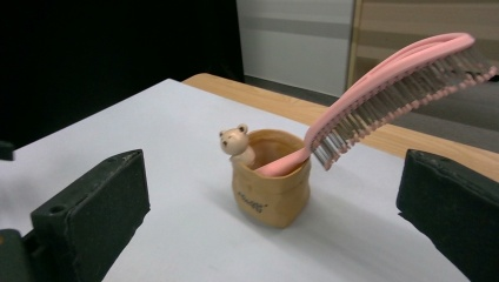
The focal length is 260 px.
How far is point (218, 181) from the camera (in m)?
0.33
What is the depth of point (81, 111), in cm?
114.1
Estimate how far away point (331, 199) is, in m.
0.29
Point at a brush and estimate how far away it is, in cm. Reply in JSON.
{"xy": [366, 108], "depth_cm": 16.5}
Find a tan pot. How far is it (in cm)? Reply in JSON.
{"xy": [271, 196], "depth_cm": 23.3}
